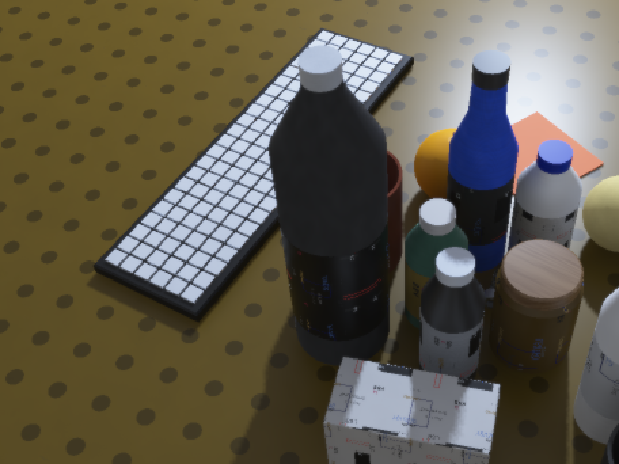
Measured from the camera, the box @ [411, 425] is 69.9 centimetres away.
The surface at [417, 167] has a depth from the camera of 92.0 centimetres.
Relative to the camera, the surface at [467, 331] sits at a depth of 73.3 centimetres.
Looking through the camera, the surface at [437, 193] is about 91.2 centimetres away.
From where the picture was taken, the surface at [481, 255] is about 86.5 centimetres away.
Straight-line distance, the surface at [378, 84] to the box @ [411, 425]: 47.7 centimetres.
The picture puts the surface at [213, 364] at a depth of 83.6 centimetres.
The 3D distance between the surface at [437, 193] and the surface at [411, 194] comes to 5.1 centimetres.
